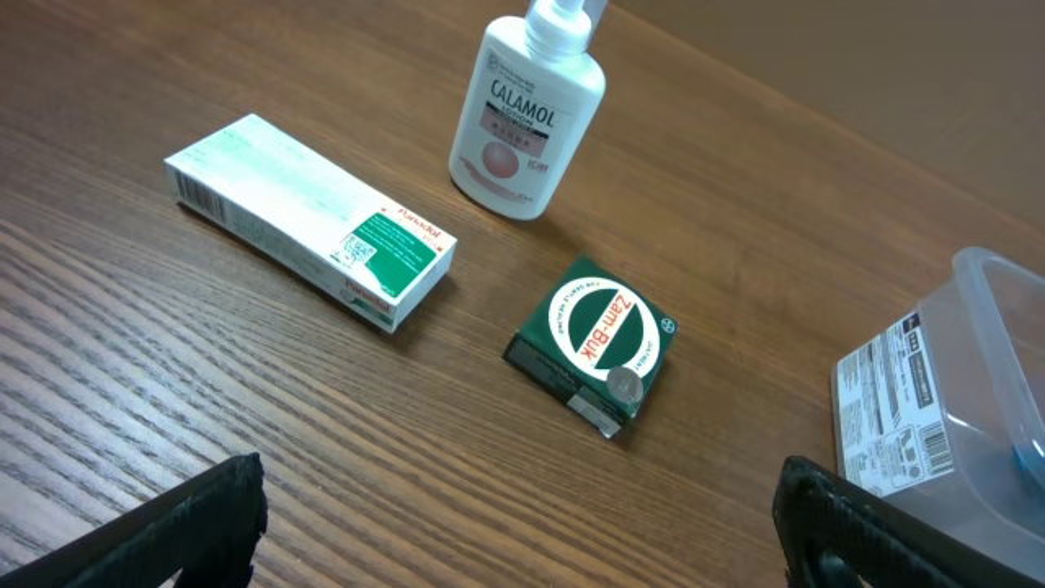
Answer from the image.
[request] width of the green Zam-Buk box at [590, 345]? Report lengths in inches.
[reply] 2.4 inches
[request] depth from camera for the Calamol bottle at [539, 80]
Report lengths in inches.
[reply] 9.4 inches
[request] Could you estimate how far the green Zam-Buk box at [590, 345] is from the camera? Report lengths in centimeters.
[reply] 24.0 centimeters
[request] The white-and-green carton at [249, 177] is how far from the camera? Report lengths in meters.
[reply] 0.232 meters
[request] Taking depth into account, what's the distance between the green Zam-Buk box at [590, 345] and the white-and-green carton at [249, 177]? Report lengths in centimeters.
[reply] 16.8 centimeters
